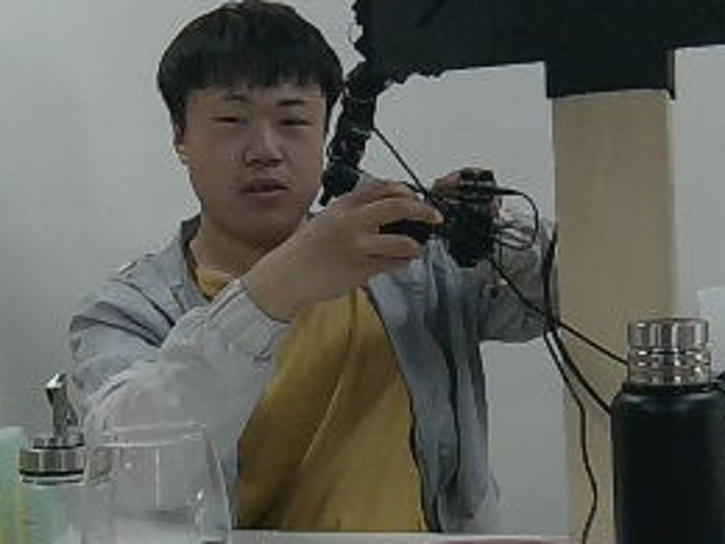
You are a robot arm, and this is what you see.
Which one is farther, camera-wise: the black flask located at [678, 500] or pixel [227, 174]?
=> pixel [227, 174]
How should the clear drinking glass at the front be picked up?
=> Grip it gently but securely around its sides and keep it upright, since it could break.
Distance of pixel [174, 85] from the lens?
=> approximately 134.6 cm
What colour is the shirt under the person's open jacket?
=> Mustard yellow
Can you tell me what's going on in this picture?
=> A person with short dark hair is holding a black device with cables attached, behind a table with a drinking glass, a dispenser with a metal top and a bottle on it.
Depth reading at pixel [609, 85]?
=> approximately 108.9 cm
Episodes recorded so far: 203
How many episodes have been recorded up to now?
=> So far, 203 episodes have been recorded.
